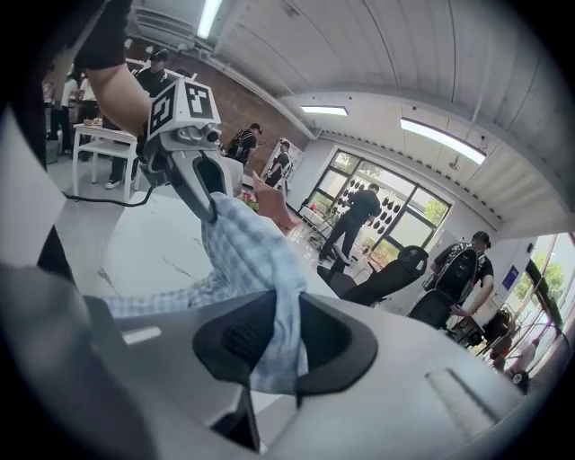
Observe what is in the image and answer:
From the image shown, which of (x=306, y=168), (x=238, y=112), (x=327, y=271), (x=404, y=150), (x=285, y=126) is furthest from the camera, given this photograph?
(x=306, y=168)

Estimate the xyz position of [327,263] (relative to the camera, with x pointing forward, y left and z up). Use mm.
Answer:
(2506, -700, -725)

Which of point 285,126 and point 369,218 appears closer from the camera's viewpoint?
point 369,218

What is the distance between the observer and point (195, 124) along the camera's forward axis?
13.6cm

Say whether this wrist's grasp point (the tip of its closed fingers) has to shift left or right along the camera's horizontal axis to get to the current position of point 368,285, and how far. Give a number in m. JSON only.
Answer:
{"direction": "right", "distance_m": 0.525}

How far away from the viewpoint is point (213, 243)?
15.7 cm

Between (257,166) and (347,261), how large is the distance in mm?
3985

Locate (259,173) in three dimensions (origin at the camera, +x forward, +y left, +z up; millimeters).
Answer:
(4162, 1032, 1691)

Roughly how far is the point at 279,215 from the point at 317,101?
3049mm

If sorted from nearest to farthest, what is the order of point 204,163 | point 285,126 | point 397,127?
1. point 204,163
2. point 397,127
3. point 285,126

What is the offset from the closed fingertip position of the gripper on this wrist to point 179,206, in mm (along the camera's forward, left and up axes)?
(339, 437, 132)

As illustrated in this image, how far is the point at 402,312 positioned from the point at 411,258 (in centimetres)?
235.1

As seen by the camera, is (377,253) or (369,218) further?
(377,253)

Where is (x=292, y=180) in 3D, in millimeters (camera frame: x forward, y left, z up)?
(4789, -49, 1675)

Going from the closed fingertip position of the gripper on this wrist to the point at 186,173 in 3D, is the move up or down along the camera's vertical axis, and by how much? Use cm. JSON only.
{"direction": "up", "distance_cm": 11.6}

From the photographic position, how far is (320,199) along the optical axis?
4.327 meters

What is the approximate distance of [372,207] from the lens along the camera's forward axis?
1881mm

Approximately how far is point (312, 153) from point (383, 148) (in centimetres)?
232.2

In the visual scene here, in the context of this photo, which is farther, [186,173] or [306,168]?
[306,168]

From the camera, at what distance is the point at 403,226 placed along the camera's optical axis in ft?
8.748

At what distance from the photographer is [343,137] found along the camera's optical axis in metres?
3.482

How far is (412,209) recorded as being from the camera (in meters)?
2.547

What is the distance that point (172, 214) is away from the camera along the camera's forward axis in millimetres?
392

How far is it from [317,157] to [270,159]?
60.54 inches

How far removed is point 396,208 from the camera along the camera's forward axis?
2.815 meters

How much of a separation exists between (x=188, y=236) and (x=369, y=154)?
416.9 centimetres

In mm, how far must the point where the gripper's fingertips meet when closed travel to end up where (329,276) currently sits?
1063
